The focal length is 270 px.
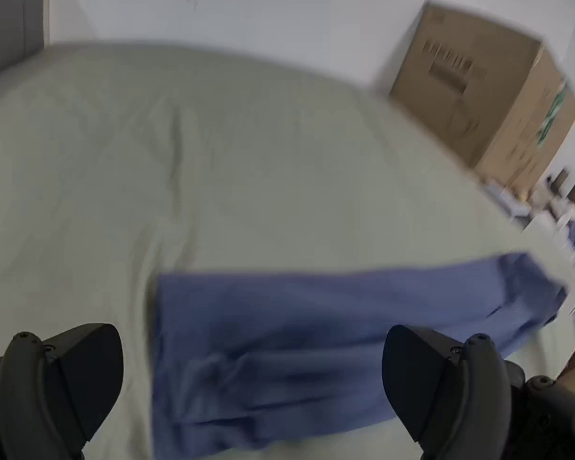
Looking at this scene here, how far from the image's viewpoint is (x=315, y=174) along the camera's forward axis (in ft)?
1.205

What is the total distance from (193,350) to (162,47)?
2.806ft

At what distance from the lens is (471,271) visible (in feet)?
1.137

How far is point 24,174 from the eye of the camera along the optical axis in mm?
193

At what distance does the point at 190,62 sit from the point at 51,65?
366 millimetres

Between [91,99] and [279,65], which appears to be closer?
[91,99]

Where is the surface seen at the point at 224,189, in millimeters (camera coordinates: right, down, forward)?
(-68, -44, 286)

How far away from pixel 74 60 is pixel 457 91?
1188 millimetres

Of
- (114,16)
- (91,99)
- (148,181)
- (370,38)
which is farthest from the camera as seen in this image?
(370,38)

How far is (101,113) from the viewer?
0.307m

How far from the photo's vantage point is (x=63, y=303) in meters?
0.148

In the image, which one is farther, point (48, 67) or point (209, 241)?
point (48, 67)

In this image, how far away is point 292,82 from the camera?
2.209ft

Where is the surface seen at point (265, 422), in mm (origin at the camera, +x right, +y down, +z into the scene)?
(-10, 129, 152)

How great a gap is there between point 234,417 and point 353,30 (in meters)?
1.220

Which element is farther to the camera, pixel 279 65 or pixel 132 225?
pixel 279 65

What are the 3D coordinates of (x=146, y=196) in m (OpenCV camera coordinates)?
(-0.140, -0.032, 0.242)

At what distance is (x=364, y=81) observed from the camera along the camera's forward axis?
1.066 meters

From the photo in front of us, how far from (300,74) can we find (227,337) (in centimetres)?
82.5

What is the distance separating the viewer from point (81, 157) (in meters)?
0.240

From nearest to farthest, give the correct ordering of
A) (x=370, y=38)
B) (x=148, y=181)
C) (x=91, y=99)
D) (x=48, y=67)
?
(x=148, y=181) < (x=91, y=99) < (x=48, y=67) < (x=370, y=38)

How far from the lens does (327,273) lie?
0.259 m

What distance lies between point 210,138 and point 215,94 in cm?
17.4
